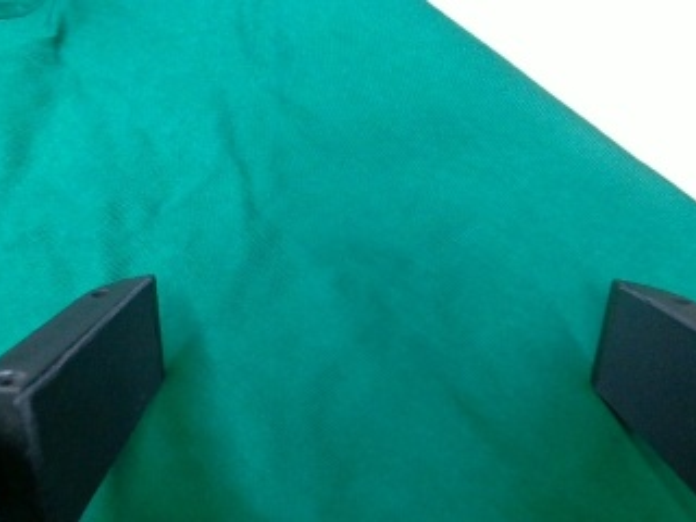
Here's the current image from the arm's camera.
Assess if the surface at (638, 272) is at a larger distance from the camera than the surface at (647, 390). Return JSON.

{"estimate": true}

Between the surface at (105, 427) and the surface at (638, 272), how far is it, in centimetres? Return JSON.

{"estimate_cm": 10.5}

From this vantage point, how far off is the surface at (127, 370), in centimetres? Return JSON.

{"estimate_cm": 7.3}

Does the surface at (362, 57) fall at a range of less than 8.6 centimeters from the camera? Return JSON.

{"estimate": false}

please estimate depth for the surface at (118, 373)
(Unit: centimetres) Return JSON.

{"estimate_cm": 7.1}

